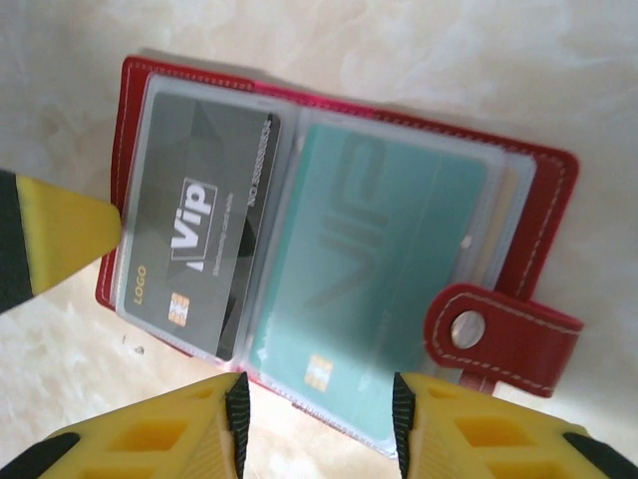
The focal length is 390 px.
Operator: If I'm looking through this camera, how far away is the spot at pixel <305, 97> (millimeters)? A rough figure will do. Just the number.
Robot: 129
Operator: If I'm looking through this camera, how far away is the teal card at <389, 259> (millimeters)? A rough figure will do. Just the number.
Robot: 114
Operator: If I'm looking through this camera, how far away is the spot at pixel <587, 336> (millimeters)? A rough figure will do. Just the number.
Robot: 107
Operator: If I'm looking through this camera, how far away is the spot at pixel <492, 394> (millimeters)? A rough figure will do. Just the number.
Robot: 116
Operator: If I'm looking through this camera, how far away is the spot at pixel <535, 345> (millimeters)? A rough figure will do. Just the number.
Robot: 99
